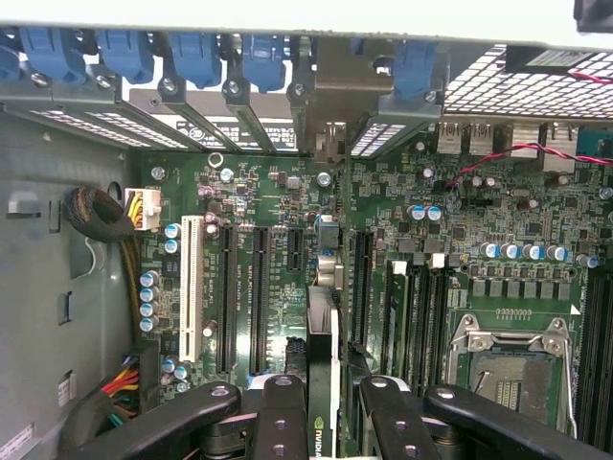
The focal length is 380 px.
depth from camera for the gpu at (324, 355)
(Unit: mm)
about 131 mm
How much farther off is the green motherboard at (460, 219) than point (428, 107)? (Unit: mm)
about 110 mm
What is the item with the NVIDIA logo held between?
Your gripper's fingers
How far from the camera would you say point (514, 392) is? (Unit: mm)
about 233 mm
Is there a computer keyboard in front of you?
No, I don't see a keyboard here.
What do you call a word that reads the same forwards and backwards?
It is called a palindrome.
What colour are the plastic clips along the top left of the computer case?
Blue
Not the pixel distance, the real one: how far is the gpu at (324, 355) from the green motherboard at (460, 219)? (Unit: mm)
about 140 mm
